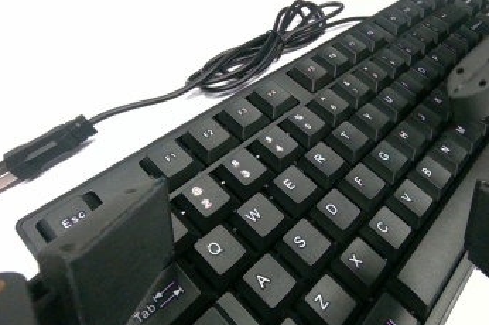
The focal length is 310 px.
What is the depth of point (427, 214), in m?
0.129
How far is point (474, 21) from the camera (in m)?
0.222
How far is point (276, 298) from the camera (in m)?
0.099
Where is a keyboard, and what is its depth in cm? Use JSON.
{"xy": [322, 171], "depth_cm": 12.9}
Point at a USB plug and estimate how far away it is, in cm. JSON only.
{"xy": [34, 157], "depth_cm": 12.5}
